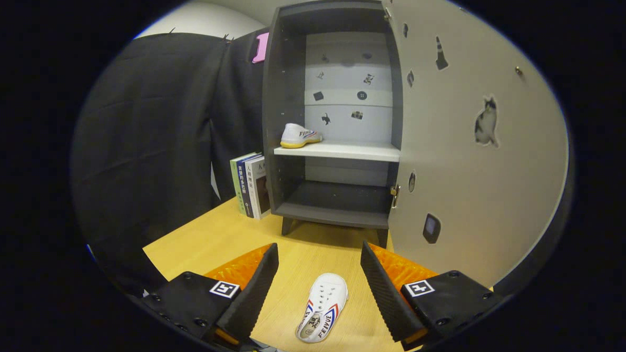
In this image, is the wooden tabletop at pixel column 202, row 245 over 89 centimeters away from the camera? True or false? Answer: false
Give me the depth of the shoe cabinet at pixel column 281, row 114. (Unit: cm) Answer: 47.1
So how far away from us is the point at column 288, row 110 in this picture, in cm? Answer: 51.0
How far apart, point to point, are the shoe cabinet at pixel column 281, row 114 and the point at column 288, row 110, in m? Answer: 0.052
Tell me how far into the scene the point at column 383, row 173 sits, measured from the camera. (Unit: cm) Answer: 61.0
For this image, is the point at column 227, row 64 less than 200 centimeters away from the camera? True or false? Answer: true
